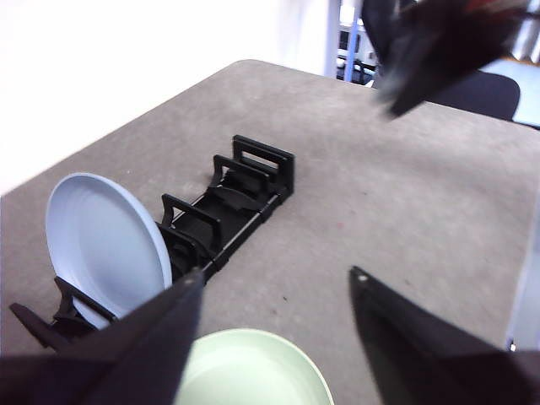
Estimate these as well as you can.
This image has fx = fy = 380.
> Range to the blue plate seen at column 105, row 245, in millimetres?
roughly 449 millimetres
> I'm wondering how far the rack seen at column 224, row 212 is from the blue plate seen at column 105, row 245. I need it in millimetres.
roughly 198 millimetres
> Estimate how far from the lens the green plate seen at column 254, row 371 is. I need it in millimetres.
roughly 427 millimetres
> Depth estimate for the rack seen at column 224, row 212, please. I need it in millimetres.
roughly 607 millimetres
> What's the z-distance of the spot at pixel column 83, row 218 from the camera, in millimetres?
roughly 457 millimetres
